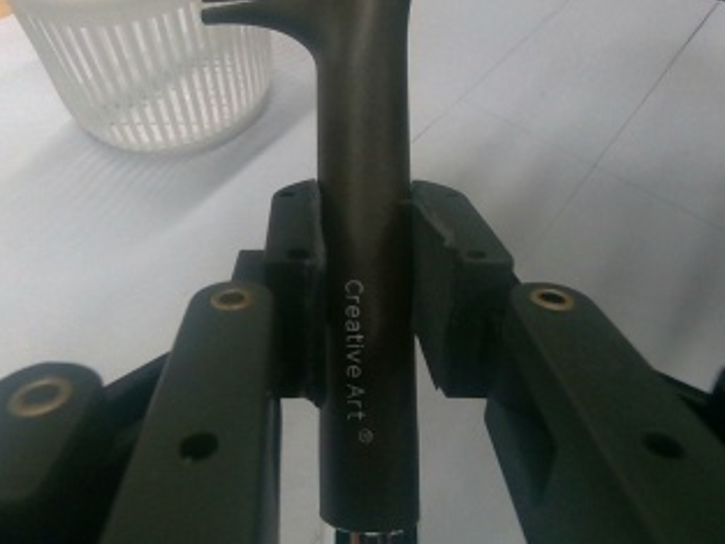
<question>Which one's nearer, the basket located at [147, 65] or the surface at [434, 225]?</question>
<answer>the surface at [434, 225]</answer>
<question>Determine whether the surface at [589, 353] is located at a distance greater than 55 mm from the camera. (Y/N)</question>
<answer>Y</answer>
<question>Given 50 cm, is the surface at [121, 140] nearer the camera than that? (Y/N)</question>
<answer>Y</answer>
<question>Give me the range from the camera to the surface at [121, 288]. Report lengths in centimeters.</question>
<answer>23.1 cm</answer>
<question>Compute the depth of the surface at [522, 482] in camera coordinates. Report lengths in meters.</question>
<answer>0.075 m</answer>
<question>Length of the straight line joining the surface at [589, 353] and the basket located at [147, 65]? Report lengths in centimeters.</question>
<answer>23.3 cm</answer>
